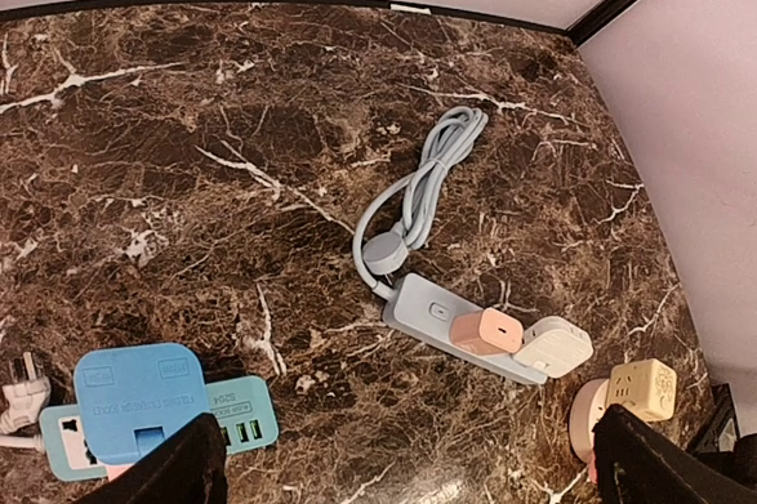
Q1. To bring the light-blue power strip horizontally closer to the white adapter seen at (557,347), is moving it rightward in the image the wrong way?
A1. No.

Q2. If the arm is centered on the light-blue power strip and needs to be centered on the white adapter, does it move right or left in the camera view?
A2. Right.

